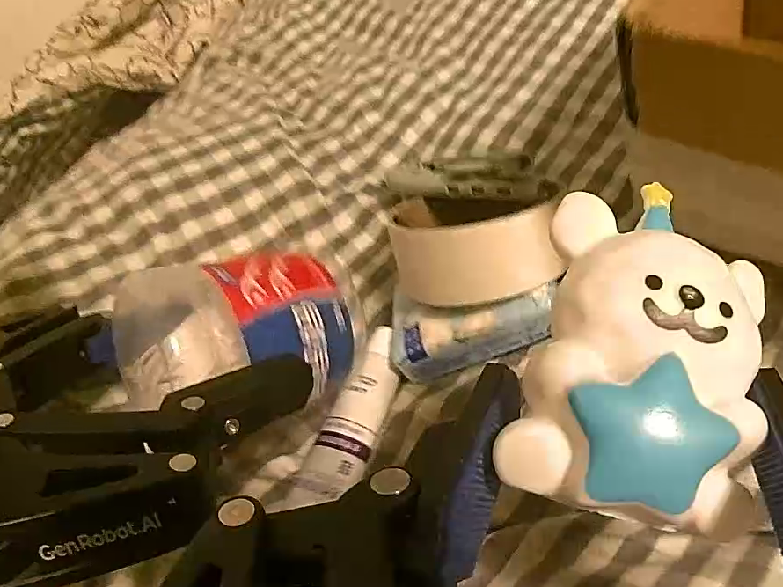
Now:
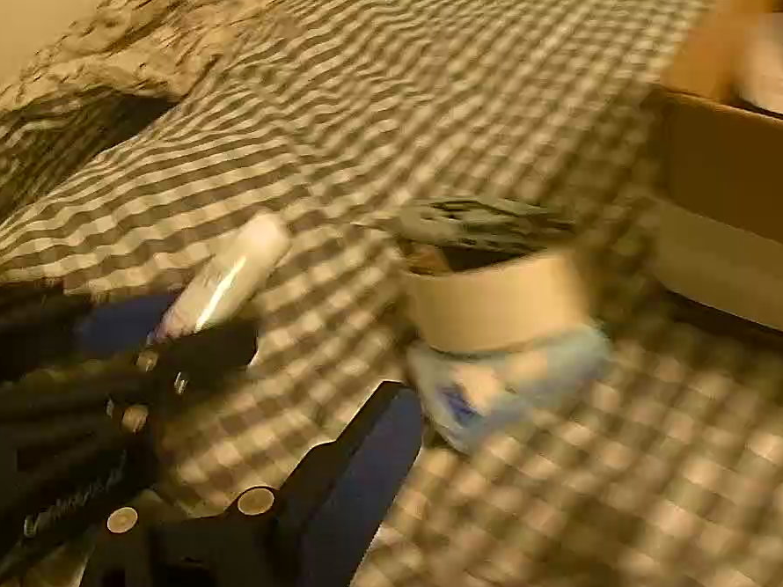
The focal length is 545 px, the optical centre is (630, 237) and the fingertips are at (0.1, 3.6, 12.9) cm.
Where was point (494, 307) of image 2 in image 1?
[479, 259]
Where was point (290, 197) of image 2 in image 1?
[280, 170]
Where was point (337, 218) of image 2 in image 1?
[326, 186]
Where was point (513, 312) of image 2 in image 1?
[498, 265]
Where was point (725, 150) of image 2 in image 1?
[692, 80]
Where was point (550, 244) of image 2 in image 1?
[533, 192]
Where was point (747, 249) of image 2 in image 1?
[718, 178]
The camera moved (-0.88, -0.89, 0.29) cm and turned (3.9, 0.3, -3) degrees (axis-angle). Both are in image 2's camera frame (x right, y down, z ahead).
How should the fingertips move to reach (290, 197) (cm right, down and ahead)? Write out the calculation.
Same point in image 1: (280, 170)
Lens distortion: too large to triangulate
Depth ≈ 24.9 cm
Right of the camera ≈ -18.1 cm
Down from the camera ≈ -2.1 cm
From the fingertips = (right, down, depth) − fingertips = (-18.1, -2.1, 24.9) − (0.1, 3.6, 12.9) = (-18.2, -5.7, 12.0) cm
Would closing now pinch that exact spot? no
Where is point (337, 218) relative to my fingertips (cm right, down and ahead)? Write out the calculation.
Same point in image 1: (326, 186)
Lens distortion: too large to triangulate
Depth ≈ 27.3 cm
Right of the camera ≈ -16.4 cm
Down from the camera ≈ -1.1 cm
From the fingertips = (right, down, depth) − fingertips = (-16.4, -1.1, 27.3) − (0.1, 3.6, 12.9) = (-16.5, -4.7, 14.4) cm
Would closing now pinch that exact spot? no
